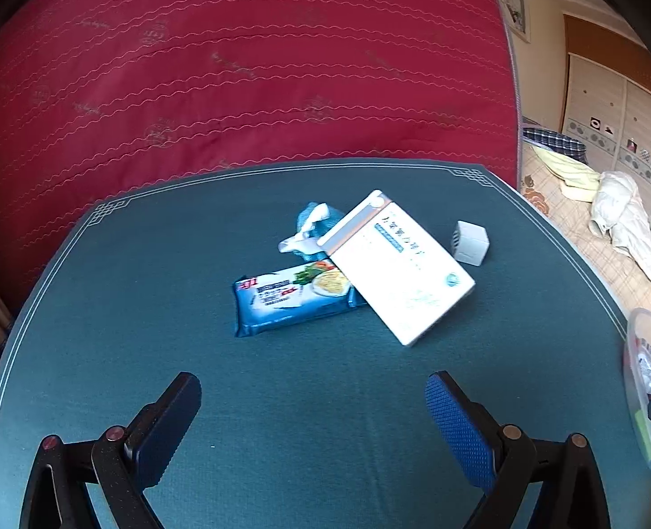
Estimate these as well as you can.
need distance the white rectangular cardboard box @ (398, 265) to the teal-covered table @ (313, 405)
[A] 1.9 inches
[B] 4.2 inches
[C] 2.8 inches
B
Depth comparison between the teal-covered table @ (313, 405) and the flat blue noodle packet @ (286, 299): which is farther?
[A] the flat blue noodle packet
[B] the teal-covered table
A
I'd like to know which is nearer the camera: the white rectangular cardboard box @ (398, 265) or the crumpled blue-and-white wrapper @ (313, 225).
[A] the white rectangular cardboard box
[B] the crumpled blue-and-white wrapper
A
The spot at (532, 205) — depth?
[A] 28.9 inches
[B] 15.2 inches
B
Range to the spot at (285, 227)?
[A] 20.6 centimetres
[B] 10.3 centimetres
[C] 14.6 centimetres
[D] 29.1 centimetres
D
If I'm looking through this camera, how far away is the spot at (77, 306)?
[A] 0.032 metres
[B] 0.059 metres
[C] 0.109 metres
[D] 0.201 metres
D
